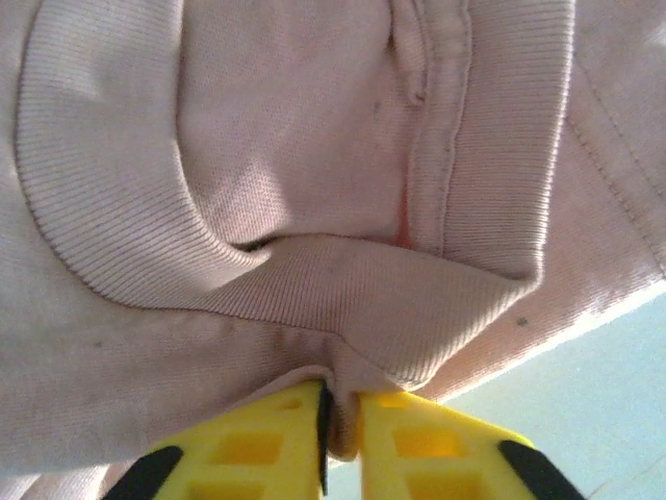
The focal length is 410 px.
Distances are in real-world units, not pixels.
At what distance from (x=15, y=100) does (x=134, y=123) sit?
21 millimetres

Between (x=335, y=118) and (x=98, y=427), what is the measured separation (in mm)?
85

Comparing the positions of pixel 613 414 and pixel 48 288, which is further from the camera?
pixel 613 414

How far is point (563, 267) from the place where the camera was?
0.097 meters

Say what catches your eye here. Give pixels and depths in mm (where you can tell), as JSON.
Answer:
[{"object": "pale table", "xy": [583, 406], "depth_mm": 109}, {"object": "pink t-shirt", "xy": [312, 156], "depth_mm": 89}, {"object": "thick ribbed collar band", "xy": [94, 240]}]

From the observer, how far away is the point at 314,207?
0.301 feet

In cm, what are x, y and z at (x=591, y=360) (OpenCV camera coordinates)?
(6.7, 2.9, 10.6)

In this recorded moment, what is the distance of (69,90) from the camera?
3.06 inches

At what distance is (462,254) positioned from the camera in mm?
87

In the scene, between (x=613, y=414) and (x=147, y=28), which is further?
(x=613, y=414)

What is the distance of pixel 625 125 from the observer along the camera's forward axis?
0.090 metres

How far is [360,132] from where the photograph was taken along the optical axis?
0.296 ft

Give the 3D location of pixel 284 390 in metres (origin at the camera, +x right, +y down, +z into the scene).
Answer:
(-0.010, 0.029, 0.085)

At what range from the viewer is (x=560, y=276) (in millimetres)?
97

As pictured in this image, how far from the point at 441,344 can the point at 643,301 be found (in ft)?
0.171

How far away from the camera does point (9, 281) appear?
0.268 ft

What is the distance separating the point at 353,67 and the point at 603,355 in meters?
0.095

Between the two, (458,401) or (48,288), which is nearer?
(48,288)
